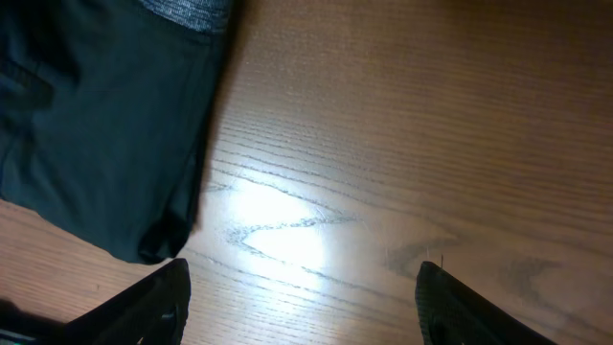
To aim at the dark cloth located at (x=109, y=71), where should the TCP go, across and up or down in inches?

6 to the left; 2 up

How should I move, left or right, to get my gripper in line with the heather-grey waistband?

left

If I want the jaws centered on the heather-grey waistband vertically in the wrist view, how far up or down do I go in inches?

3 up

Along the gripper's forward direction, how far do the fingertips have left to the dark cloth in inches?

7

Given the gripper's current pointing direction, how far ahead of the fingertips is the heather-grey waistband in inches?

7

